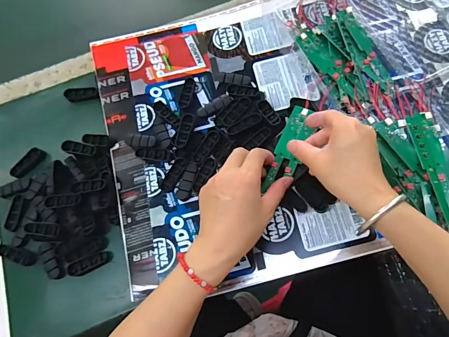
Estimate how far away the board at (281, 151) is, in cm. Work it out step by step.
Opposite edges: (298, 99), (263, 193)
True size ~ 12.5 cm
Size in pixels = sqrt((298 - 263)**2 + (193 - 99)**2) = 100 px
Focal length ~ 330 px
Distance = focal length * true size / size in pixels = 330 * 12.5 / 100 = 41.2 cm
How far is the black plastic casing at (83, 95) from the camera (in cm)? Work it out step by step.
Opposite edges: (63, 96), (98, 94)
True size ~ 5.1 cm
Size in pixels = sqrt((98 - 63)**2 + (96 - 94)**2) = 35 px
Distance = focal length * true size / size in pixels = 330 * 5.1 / 35 = 48.1 cm
